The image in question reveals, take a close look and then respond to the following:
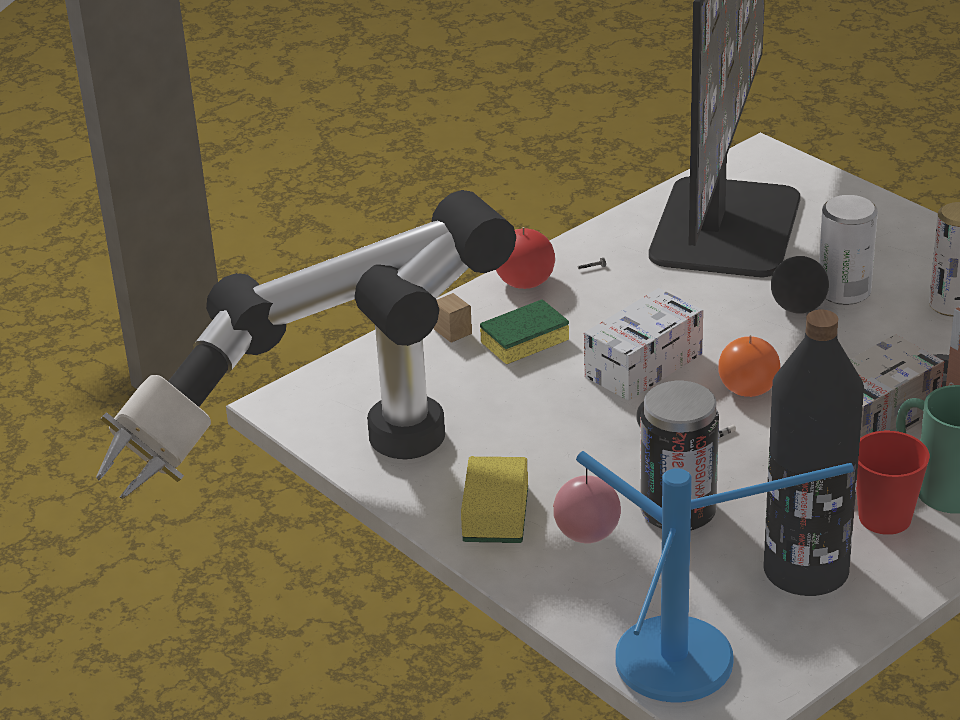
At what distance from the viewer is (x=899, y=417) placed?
7.273 feet

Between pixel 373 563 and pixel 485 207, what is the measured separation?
4.252ft

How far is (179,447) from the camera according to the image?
2.175m

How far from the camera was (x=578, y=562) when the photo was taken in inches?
84.61

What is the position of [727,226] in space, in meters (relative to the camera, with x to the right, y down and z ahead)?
(0.321, -0.173, 2.663)

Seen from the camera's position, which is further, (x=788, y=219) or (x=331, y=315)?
(x=331, y=315)

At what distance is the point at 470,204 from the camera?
2.223m

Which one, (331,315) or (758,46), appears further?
(331,315)

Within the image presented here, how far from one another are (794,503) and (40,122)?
120.99 inches

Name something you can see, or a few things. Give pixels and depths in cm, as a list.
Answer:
- sponge (524,331): 245.2 cm
- ball (586,509): 198.9 cm

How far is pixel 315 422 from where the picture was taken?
7.774 ft

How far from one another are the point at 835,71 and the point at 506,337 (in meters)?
2.529

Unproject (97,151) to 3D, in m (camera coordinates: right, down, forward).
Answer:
(-0.658, -0.359, 3.537)

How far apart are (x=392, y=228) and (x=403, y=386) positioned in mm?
2030

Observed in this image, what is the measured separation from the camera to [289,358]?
389.9 centimetres

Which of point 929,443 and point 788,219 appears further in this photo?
point 788,219

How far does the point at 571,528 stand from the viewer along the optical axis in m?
1.998

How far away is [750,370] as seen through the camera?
233.3cm
